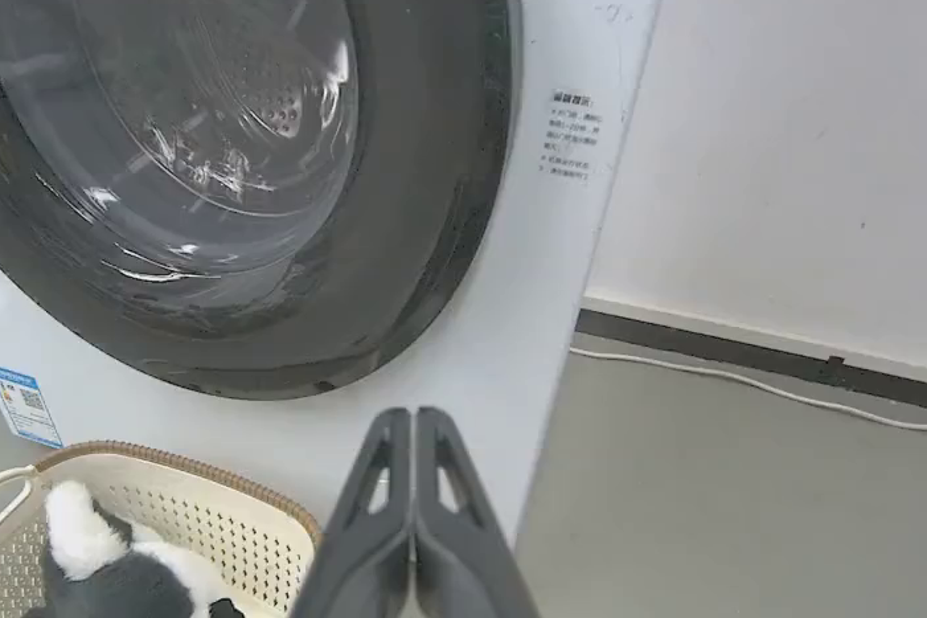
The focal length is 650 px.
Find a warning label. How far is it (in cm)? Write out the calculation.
Pixel: (574, 119)
Edge pixels: (566, 179), (579, 94)
Span in pixels = √((579 − 566)² + (179 − 94)²) = 86 px
Actual span ≈ 4.6 cm
Distance = focal length × actual span ÷ span in pixels = 650 × 4.6 ÷ 86 = 34.8 cm
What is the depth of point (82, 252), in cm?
52.6
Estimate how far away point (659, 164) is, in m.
0.87
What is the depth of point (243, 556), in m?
0.62
